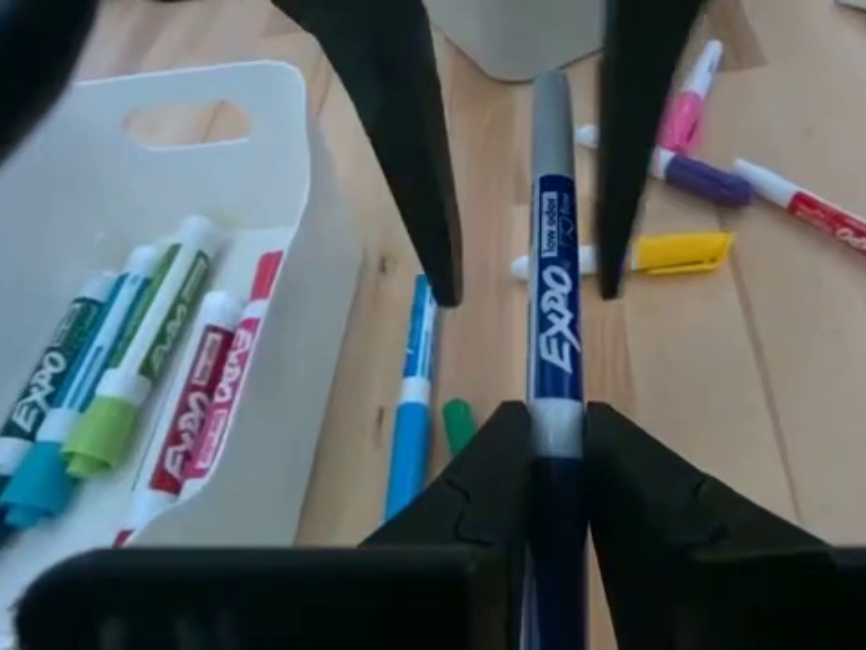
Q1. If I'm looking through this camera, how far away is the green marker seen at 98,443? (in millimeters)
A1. It's roughly 213 mm from the lens.

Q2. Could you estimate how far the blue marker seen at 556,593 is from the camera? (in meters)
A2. The depth is 0.086 m.

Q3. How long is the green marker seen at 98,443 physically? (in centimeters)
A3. I'd guess 12.0 cm.

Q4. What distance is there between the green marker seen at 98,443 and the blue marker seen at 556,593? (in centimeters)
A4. About 20.2 cm apart.

